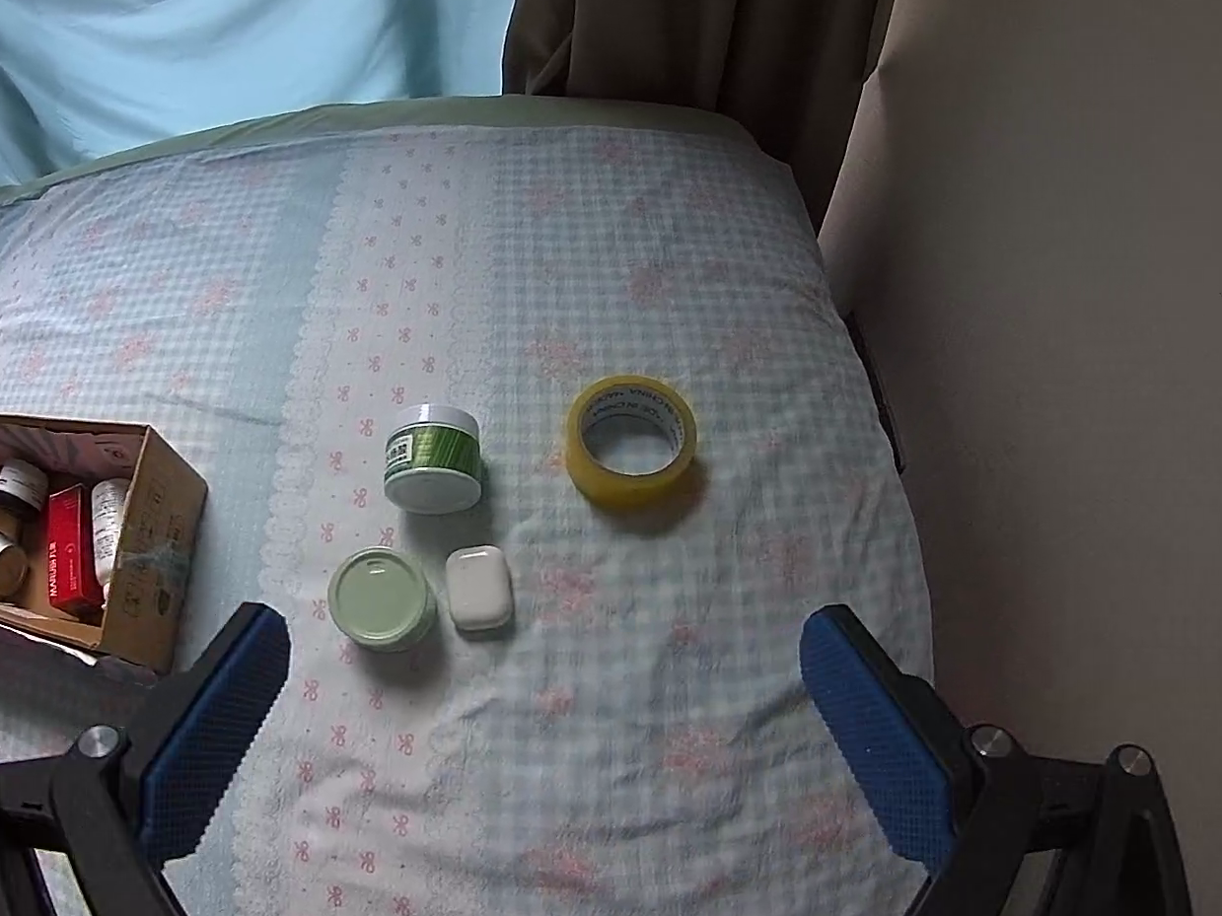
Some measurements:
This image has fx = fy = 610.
Prompt: Width of the small white case please. Answer in cm. Just the number.
Response: 4.4

Prompt: Which is closer: the yellow tape roll, the cardboard box @ column 137, row 625?
Response: cardboard box

Prompt: Now find how far the small white case @ column 477, row 572 is from the yellow tape roll @ column 625, row 393. Answer in cm. Just the number.
Response: 17.4

